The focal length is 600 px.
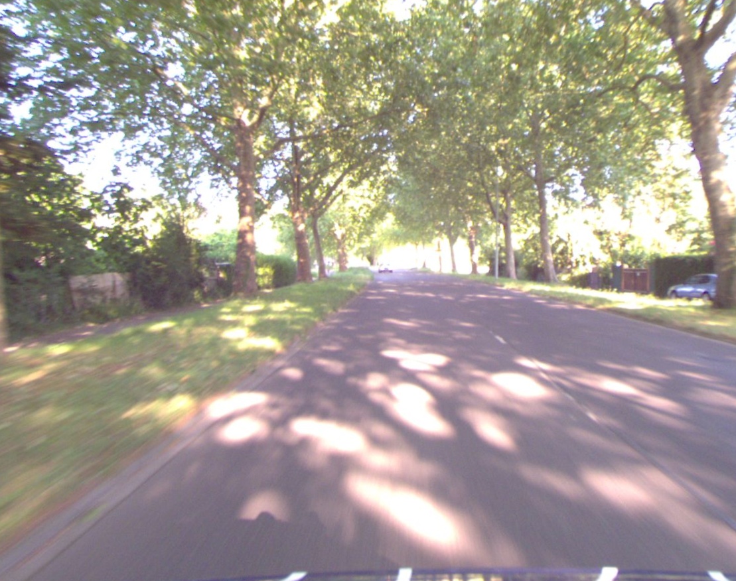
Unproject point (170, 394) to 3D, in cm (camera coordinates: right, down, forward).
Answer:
(-220, 116, 703)

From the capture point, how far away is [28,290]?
16648 mm

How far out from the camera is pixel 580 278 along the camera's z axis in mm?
44774

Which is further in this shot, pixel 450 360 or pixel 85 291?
pixel 85 291

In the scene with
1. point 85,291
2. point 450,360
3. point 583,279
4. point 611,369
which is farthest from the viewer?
point 583,279

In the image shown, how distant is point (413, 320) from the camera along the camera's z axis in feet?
52.6

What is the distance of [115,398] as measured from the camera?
6.79m

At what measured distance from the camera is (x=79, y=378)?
784 centimetres

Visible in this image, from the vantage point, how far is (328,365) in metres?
9.68

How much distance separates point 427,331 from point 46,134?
1556 centimetres

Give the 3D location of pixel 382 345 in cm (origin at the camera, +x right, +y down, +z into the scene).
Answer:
(33, 106, 1181)

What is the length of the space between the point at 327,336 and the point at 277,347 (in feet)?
8.29

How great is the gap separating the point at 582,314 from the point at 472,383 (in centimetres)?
969

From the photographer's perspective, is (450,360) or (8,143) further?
(8,143)

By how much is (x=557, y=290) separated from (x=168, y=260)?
17.4m

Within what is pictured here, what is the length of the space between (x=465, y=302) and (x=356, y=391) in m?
15.0

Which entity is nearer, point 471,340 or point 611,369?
point 611,369

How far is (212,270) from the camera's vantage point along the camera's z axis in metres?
33.1

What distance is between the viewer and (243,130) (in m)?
22.6

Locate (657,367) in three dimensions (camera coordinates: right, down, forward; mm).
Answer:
(4305, 1132, 8720)

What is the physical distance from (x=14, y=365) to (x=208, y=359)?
249 cm

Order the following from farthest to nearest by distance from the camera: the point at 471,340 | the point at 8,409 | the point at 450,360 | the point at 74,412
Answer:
the point at 471,340 → the point at 450,360 → the point at 8,409 → the point at 74,412

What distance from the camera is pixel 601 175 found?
27.7 metres
